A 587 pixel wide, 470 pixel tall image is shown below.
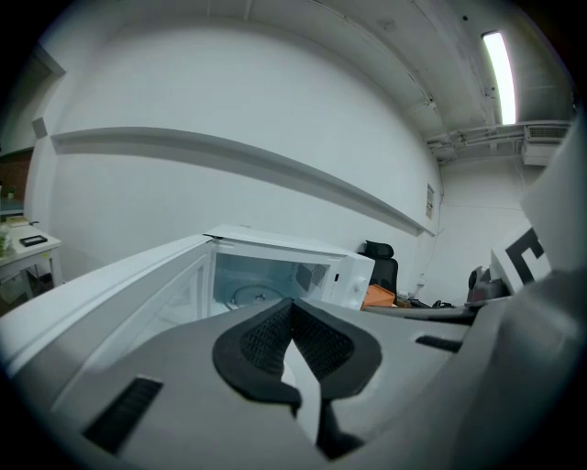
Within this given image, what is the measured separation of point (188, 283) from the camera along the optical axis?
0.168 meters

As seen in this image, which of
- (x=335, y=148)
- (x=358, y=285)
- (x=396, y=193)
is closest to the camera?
(x=358, y=285)

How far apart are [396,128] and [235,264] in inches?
90.16

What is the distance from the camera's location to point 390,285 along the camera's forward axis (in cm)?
117.2

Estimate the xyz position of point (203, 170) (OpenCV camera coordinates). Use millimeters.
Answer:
(-600, -422, 791)

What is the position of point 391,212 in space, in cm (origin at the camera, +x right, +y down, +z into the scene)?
(120.4, -25.2, 147.8)

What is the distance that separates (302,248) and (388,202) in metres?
1.431

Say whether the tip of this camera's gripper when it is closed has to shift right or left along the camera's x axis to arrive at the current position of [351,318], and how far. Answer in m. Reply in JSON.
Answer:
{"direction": "right", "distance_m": 0.028}

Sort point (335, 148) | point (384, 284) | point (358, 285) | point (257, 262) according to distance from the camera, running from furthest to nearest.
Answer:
1. point (384, 284)
2. point (335, 148)
3. point (257, 262)
4. point (358, 285)

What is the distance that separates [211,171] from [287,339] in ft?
3.381

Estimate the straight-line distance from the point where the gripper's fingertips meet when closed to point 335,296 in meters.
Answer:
0.313

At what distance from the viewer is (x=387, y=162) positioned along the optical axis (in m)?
1.229

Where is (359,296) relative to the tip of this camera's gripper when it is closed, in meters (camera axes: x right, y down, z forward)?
(0.193, 0.137, 0.259)

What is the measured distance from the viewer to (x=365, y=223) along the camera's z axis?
1365 mm

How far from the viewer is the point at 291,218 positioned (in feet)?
3.480

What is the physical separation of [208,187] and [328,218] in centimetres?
96.6

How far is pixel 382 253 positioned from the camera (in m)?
1.278

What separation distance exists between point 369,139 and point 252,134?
109.9 centimetres

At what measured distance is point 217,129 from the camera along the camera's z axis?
0.665m

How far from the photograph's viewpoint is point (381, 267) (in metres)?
1.225

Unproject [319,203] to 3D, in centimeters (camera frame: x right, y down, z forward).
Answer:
(22.7, -25.0, 113.7)

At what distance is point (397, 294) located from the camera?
69.58 inches

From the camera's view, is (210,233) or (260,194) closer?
(210,233)

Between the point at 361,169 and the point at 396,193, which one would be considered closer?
the point at 361,169

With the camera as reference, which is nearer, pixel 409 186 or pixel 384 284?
pixel 384 284

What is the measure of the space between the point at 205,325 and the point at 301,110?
123.9 cm

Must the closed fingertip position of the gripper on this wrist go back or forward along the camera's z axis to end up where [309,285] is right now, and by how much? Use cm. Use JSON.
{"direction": "forward", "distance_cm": 32.7}
